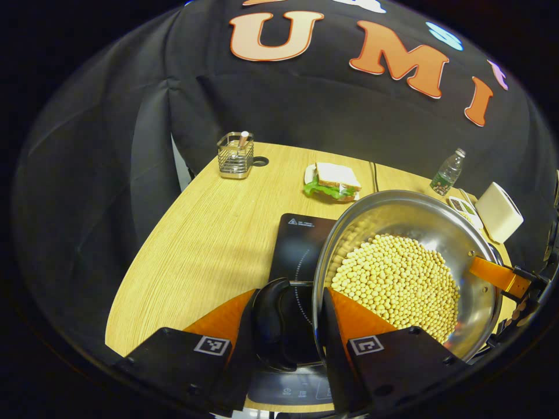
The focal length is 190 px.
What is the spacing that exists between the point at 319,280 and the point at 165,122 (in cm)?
74.6

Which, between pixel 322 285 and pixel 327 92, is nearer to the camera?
pixel 322 285

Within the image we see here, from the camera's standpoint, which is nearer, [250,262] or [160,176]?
[250,262]

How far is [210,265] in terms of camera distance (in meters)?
0.286

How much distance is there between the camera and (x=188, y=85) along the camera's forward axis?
504 mm

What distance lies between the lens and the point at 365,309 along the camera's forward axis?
0.092 meters

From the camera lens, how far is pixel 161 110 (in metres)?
0.482

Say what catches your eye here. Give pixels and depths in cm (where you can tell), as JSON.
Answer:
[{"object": "sandwich", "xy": [336, 181], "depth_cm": 43.3}, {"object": "wire caddy", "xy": [236, 155]}, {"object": "pot", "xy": [428, 233], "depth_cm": 20.7}, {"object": "induction cooktop", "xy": [300, 244], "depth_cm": 27.3}]

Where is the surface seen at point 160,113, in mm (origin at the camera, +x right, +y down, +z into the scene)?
(-435, -393, 483)

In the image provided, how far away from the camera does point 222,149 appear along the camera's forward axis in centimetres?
40.9

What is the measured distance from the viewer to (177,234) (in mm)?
323

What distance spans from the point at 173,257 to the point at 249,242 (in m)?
0.146

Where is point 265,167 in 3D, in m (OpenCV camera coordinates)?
(-0.041, -0.141, 0.534)

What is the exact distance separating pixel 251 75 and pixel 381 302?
0.763 meters

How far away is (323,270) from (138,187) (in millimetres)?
672

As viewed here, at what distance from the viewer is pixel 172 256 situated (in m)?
0.286

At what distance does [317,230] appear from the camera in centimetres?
29.9

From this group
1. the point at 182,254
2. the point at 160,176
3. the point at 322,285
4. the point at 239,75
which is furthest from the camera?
the point at 160,176
